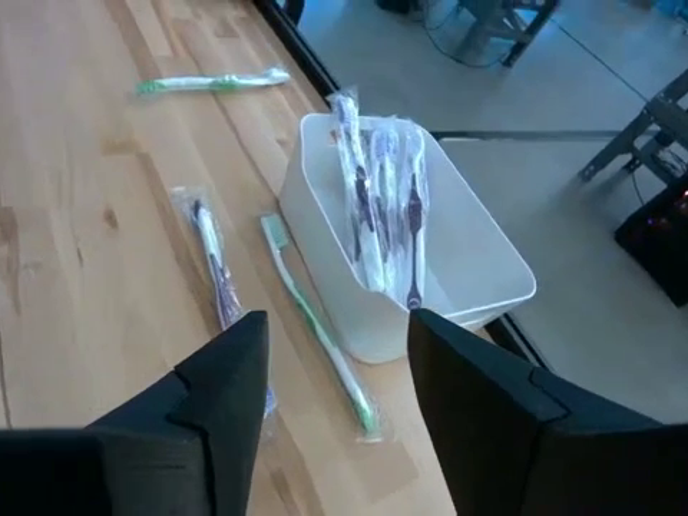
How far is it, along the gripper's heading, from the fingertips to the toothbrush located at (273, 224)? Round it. 27 centimeters
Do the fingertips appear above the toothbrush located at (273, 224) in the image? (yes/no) no
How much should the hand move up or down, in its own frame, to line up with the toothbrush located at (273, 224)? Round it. down 6 centimeters
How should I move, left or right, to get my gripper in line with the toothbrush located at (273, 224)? left
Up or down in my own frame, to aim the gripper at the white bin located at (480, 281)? down
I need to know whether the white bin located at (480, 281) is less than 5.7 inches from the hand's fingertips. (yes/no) no
